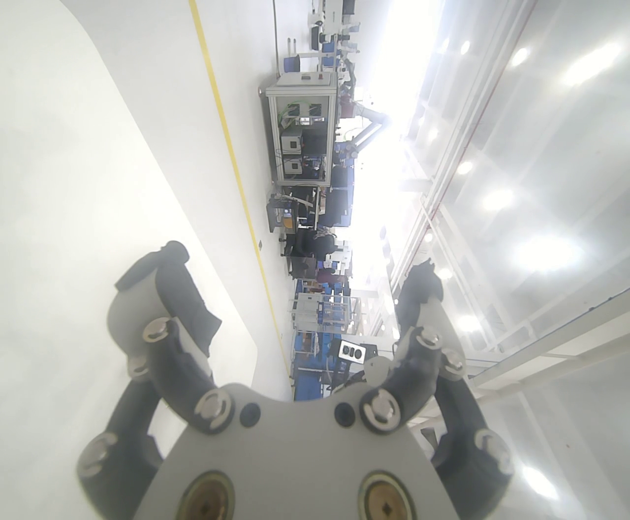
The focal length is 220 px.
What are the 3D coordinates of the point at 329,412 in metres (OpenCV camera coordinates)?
(0.008, 0.044, 0.064)

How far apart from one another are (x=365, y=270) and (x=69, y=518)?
7.015 m

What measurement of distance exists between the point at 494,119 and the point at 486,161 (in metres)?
0.808

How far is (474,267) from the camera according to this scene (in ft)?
15.331

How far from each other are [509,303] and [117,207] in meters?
5.514

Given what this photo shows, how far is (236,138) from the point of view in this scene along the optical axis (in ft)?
6.645

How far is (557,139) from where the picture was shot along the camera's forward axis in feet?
10.510

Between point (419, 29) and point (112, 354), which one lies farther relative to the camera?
point (419, 29)

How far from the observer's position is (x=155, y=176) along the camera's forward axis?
1.225 ft

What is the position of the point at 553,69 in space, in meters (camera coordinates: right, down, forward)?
(3.854, -2.902, 3.372)

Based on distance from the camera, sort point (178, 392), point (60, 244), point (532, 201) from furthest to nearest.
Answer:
point (532, 201) → point (60, 244) → point (178, 392)

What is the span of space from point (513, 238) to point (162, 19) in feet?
17.177

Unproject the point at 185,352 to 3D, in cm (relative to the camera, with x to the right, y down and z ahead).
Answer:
(-4.2, 3.3, 7.8)

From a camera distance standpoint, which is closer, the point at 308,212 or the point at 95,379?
the point at 95,379

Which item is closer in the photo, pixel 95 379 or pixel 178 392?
pixel 178 392

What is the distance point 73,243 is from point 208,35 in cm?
200.1

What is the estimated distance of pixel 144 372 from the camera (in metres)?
0.079

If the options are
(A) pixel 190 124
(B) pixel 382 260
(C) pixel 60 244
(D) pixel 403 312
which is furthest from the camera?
(B) pixel 382 260

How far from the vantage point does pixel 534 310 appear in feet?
11.642

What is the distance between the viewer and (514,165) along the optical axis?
3.936m

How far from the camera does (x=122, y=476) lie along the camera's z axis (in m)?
0.063

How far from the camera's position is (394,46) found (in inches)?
215.29

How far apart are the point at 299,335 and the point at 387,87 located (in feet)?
23.181
